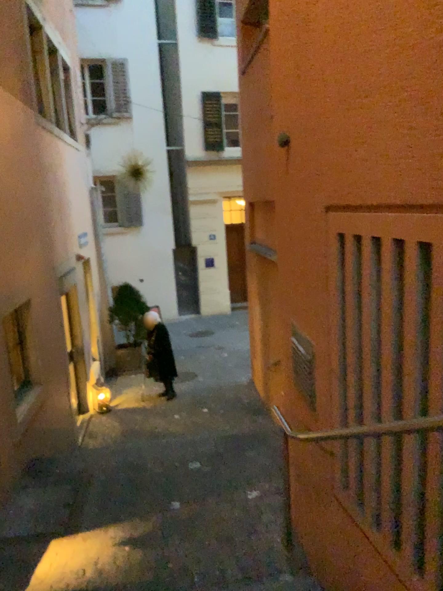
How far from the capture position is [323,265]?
216 centimetres

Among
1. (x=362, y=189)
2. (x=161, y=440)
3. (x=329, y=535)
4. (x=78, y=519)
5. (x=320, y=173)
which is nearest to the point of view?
(x=362, y=189)

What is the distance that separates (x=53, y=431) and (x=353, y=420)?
11.9ft

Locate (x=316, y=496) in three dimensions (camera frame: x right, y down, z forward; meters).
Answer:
(0.50, 1.07, 2.56)

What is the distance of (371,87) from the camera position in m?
1.63

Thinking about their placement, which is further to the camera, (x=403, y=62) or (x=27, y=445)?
(x=27, y=445)

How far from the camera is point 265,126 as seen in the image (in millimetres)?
3098

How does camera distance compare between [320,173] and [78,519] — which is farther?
[78,519]

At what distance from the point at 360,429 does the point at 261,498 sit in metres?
2.20

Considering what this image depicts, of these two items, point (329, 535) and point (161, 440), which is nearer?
point (329, 535)

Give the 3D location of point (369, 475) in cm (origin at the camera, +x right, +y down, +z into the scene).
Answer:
(58, 72, 191)

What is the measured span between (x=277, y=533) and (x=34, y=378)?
113 inches

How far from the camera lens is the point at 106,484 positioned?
13.1 ft

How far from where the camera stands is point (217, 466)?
13.7 ft

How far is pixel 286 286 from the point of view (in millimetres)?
2777

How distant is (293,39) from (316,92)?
0.37 metres

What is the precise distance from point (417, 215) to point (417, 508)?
3.11 feet

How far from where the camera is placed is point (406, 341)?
158 cm

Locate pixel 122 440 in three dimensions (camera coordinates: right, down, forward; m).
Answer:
(-0.96, 1.48, 4.80)

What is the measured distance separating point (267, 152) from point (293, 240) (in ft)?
2.67

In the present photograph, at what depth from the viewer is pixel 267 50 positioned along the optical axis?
2855 millimetres

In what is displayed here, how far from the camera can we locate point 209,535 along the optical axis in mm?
3260

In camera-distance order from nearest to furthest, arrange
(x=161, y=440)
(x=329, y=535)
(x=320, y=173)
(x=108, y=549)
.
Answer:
(x=320, y=173) → (x=329, y=535) → (x=108, y=549) → (x=161, y=440)
